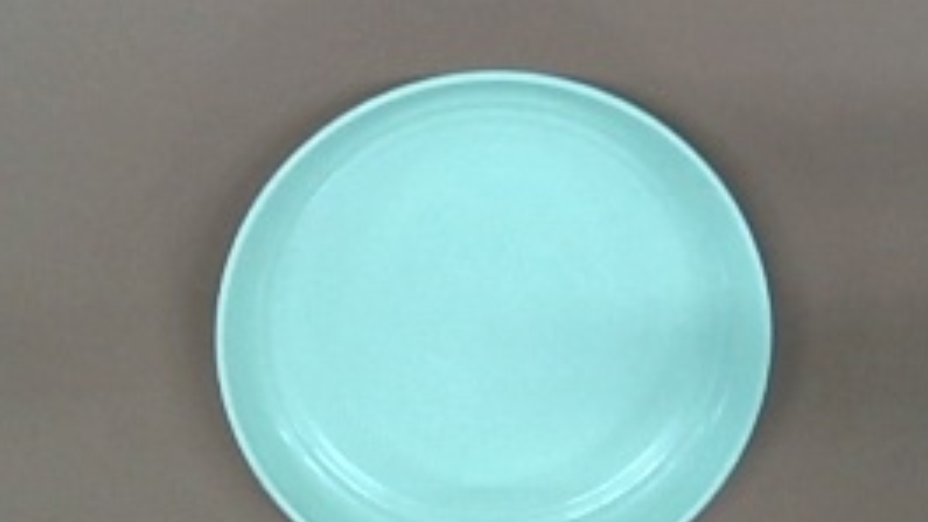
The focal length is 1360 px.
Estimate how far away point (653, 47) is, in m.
0.489
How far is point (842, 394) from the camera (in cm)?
51.5
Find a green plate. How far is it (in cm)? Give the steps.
Pixel: (495, 324)
Endpoints: (218, 336), (768, 336)
Size in the image = 768 − 218 = 550 px
True size ≈ 19.8 cm
Distance = focal length × true size / size in the image = 1360 × 19.8 / 550 = 49.0 cm
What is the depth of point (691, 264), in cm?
49.6
